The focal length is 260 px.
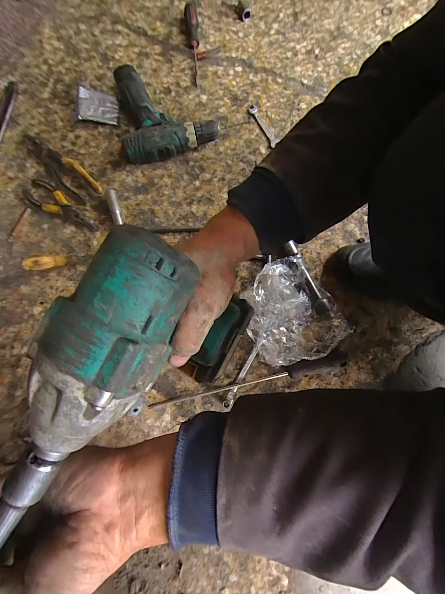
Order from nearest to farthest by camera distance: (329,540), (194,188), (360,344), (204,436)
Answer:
(329,540), (204,436), (360,344), (194,188)

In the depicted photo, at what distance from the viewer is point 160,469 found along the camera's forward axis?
17.4 centimetres

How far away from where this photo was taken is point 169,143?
1.658 ft

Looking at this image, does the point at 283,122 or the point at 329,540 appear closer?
the point at 329,540

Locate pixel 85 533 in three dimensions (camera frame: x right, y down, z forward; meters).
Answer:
(-0.083, 0.142, 0.155)

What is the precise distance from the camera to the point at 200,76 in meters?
0.593

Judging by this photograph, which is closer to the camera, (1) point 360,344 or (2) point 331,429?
(2) point 331,429

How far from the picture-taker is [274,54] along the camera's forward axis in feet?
2.008

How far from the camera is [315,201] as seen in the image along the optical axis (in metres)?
0.226

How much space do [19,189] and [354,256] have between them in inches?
26.31

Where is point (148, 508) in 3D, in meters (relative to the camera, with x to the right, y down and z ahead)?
(-0.047, 0.136, 0.166)

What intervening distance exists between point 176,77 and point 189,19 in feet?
0.518

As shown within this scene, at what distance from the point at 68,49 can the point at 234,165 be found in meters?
0.480

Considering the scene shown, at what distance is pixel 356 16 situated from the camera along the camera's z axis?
2.154ft

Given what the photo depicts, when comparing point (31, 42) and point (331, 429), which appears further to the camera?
point (31, 42)

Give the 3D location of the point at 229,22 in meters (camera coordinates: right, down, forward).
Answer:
(0.016, -0.671, 0.630)

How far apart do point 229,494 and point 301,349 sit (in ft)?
1.060

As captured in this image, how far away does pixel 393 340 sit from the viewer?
476 mm

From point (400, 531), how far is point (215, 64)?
2.699 feet

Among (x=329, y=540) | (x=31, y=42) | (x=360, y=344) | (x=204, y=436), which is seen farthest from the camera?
(x=31, y=42)

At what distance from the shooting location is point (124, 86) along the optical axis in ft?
1.735

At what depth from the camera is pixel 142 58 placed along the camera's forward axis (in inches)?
23.21

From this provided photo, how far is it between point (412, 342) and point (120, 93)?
76.6 cm
